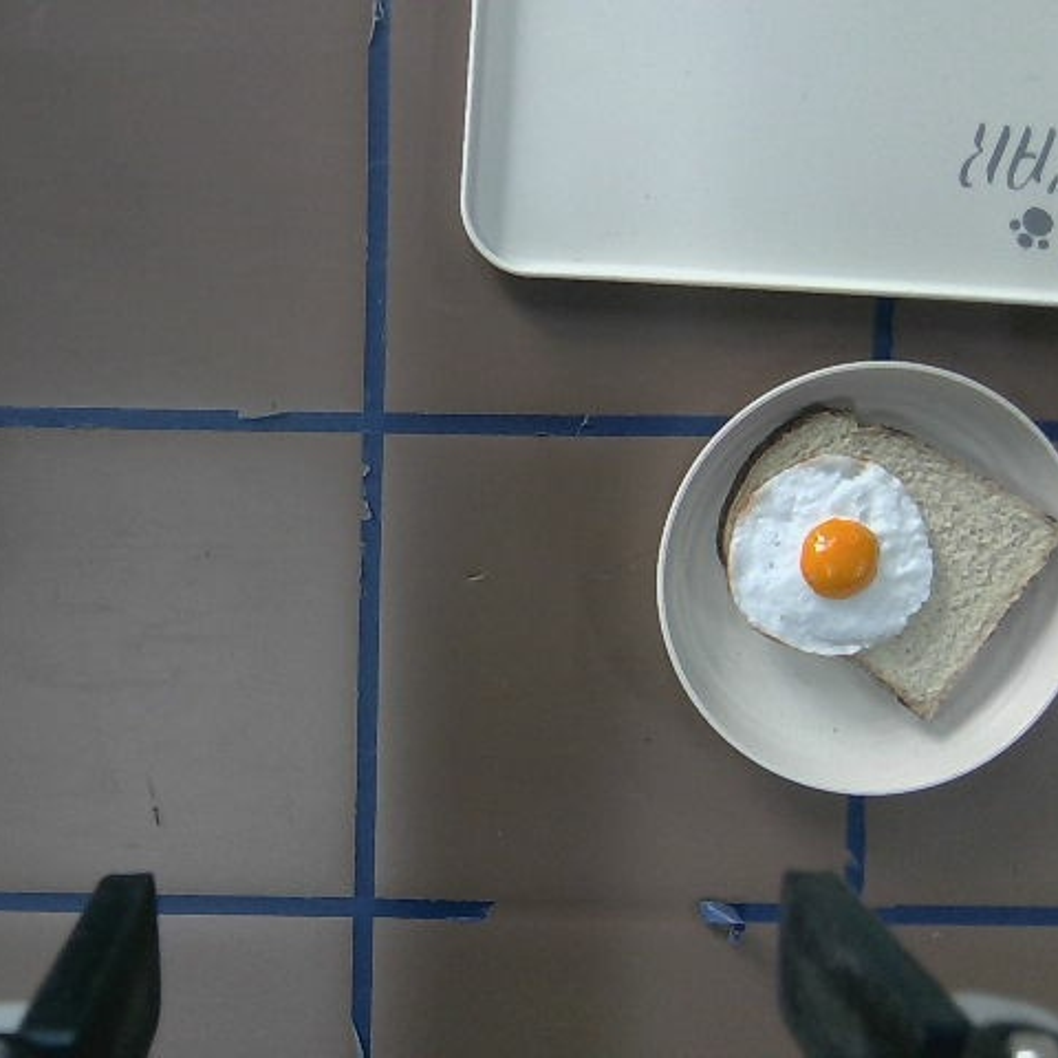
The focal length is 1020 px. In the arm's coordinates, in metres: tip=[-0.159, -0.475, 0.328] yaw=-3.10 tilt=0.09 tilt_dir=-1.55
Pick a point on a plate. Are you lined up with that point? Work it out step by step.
Plate: pixel (772, 706)
Where the gripper would land: (411, 633)
Offset right in the image ≈ 0.172 m
Offset up in the image ≈ -0.037 m
Image right, in the arm's axes = (cos(yaw), sin(yaw)) = (cos(-3.10), sin(-3.10)) = (-0.999, -0.042)
Image up, in the arm's axes = (-sin(yaw), cos(yaw)) = (0.042, -0.999)
Move = offset right × image right + offset up × image up = 0.172 × (-0.999, -0.042) + (-0.037) × (0.042, -0.999) = (-0.173, 0.030) m
Target = tip + move = (-0.159, -0.475) + (-0.173, 0.030) = (-0.332, -0.445) m
Length of the move = √((-0.173)² + 0.030²) = 0.176 m
Lined up (within 0.02 m)? 0.176 ≥ 0.02, so no
